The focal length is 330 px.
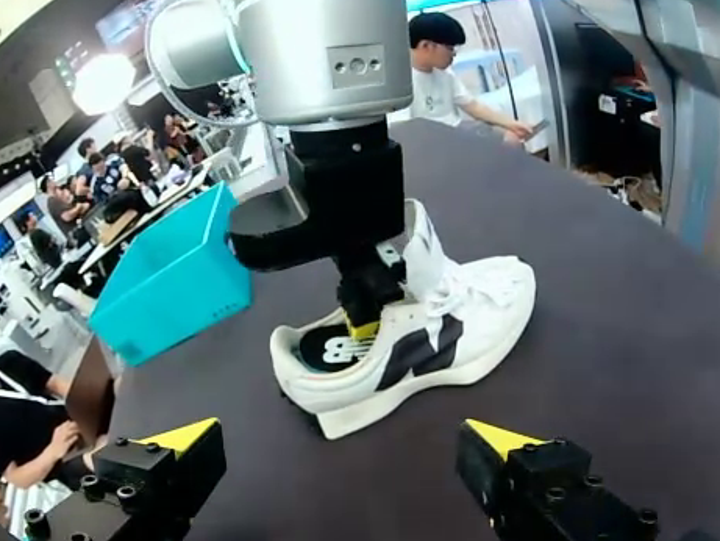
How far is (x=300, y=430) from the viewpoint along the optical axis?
1.075 ft

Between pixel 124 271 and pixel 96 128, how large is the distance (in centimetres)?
558.0

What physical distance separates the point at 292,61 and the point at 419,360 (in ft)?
0.806

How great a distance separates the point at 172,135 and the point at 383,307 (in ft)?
17.215

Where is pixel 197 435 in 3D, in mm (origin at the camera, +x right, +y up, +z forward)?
(-46, -46, 77)

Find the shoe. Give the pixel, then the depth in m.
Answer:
(445, 346), 0.284 m

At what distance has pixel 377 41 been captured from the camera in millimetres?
133

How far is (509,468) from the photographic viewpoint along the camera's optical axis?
2.69 inches

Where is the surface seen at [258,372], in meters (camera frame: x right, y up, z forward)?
(-0.137, -0.137, 0.416)

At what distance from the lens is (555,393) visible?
26.3cm

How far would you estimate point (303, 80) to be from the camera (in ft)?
0.460

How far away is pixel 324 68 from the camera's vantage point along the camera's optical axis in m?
0.135

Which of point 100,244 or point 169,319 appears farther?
point 100,244

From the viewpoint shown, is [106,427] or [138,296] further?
[106,427]

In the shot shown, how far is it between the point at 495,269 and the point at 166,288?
47.8 cm

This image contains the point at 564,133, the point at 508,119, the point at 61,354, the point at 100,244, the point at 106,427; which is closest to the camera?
the point at 106,427

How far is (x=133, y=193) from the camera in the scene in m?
1.821

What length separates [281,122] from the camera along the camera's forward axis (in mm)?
163
